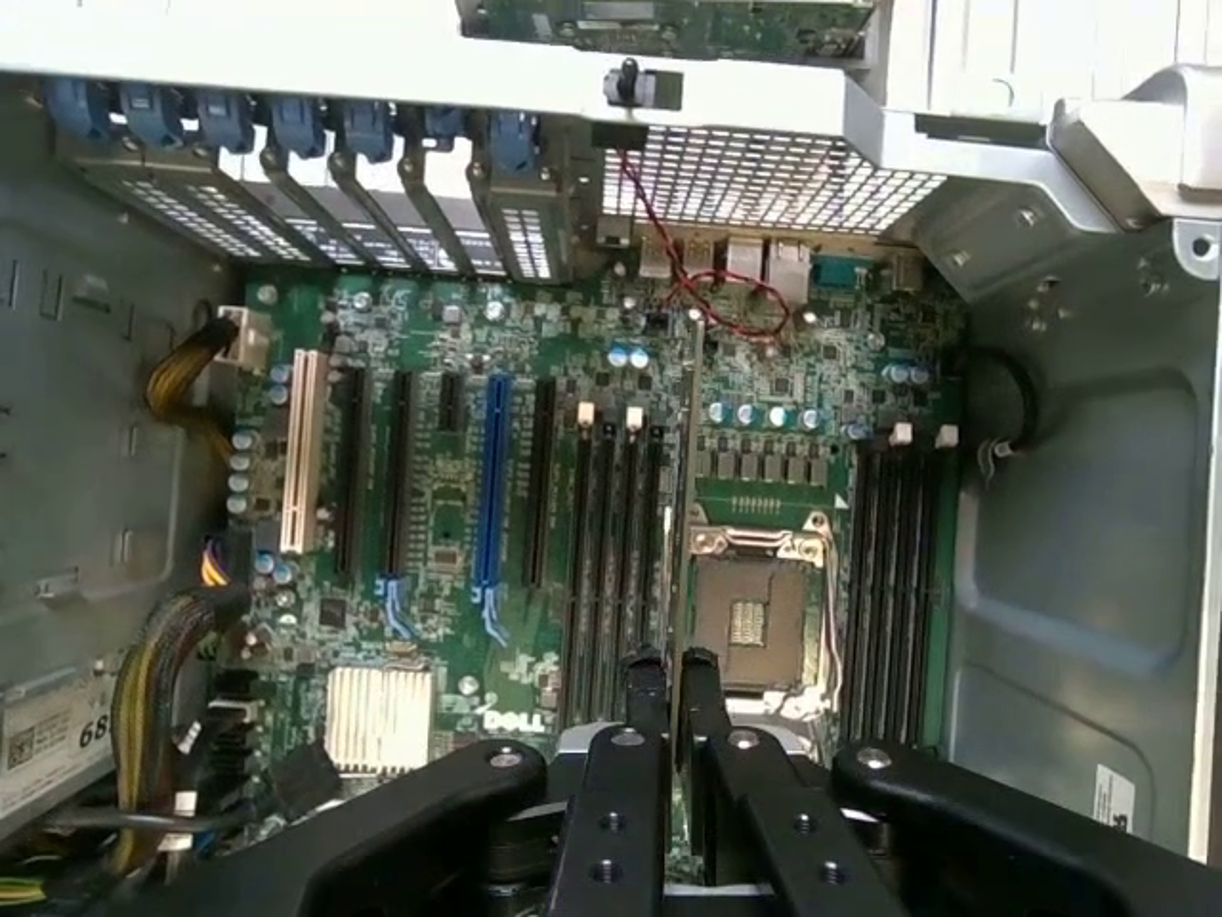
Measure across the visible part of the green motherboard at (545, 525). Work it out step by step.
Real size ≈ 26.6 cm
Edges: (245, 535), (852, 516)
Apparent size = √((852 - 245)² + (535 - 516)²) = 607 px
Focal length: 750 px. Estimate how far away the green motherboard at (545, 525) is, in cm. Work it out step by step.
Distance from the camera = focal length · real size / apparent size = 750 · 26.6 / 607 = 32.9 cm
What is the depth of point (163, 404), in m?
0.26
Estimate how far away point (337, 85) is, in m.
0.18
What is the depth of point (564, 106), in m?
0.18
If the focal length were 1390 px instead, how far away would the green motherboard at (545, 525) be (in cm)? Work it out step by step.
Distance from the camera = focal length · real size / apparent size = 1390 · 26.6 / 607 = 60.9 cm
